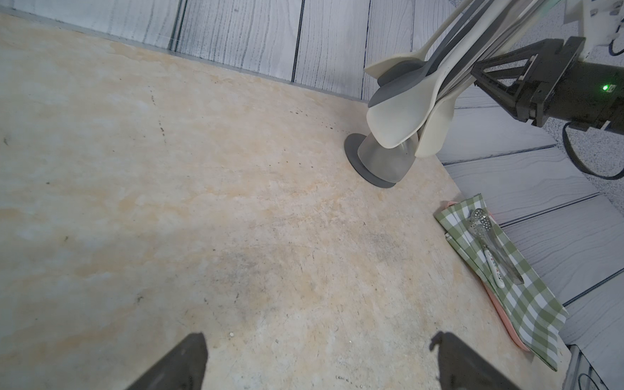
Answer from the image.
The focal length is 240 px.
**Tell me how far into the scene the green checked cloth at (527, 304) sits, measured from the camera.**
Roughly 0.501 m

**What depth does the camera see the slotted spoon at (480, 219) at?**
Roughly 0.539 m

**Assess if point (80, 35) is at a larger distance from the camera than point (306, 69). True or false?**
False

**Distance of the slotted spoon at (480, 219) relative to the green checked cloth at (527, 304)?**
Roughly 0.191 m

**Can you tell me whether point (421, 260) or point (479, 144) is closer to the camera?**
Point (421, 260)

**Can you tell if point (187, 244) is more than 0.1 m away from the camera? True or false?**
True

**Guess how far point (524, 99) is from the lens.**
Roughly 0.275 m

